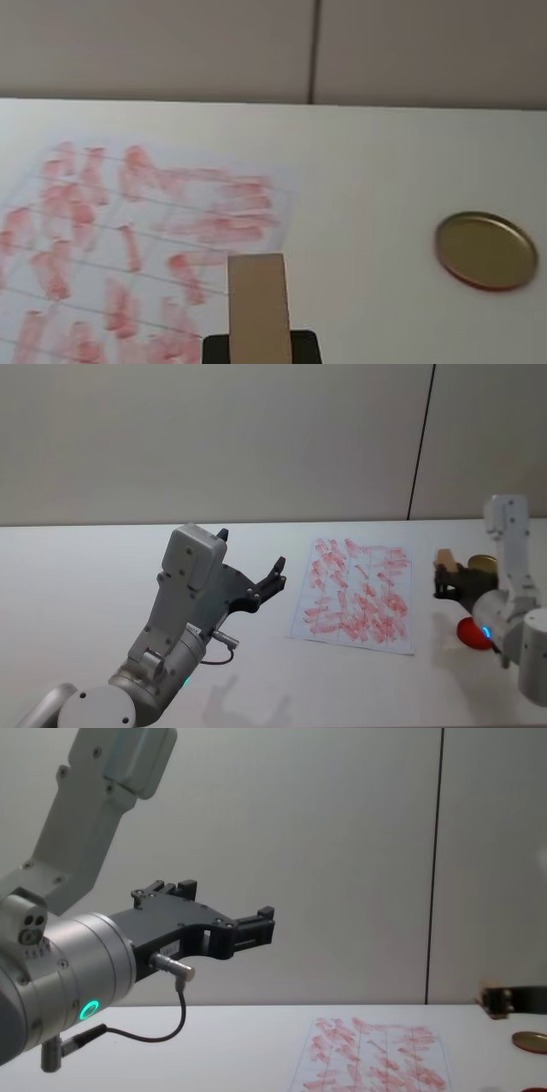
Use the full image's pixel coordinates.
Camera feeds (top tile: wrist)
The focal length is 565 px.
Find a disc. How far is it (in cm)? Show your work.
Pixel: (484, 249)
Opposite edges: (434, 238), (538, 264)
Size in the image = √((538 − 434)² + (264 − 238)²) = 107 px
Physical size ≈ 6.9 cm
Depth = focal length × physical size / size in the image = 565 × 6.9 / 107 = 36.4 cm
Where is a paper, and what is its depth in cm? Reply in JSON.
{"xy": [75, 307], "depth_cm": 34.7}
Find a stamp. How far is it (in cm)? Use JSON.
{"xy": [258, 325], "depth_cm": 16.7}
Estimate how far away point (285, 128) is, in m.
0.47
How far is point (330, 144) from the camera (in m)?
0.45
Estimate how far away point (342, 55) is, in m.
0.46
